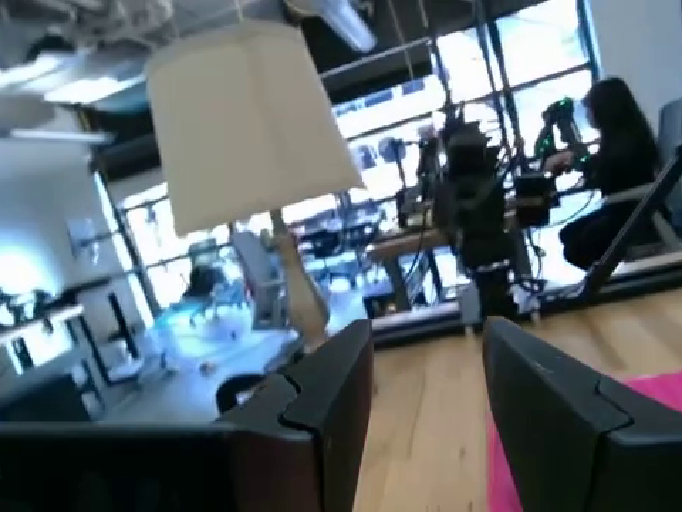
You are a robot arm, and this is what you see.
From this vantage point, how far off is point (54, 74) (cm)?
414 cm.
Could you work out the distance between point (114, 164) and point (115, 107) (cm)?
54 cm.
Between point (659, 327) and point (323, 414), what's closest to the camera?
Point (323, 414).
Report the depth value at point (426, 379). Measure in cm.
63 cm.
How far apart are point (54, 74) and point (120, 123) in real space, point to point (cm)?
63 cm.
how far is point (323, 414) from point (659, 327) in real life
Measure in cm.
64 cm.
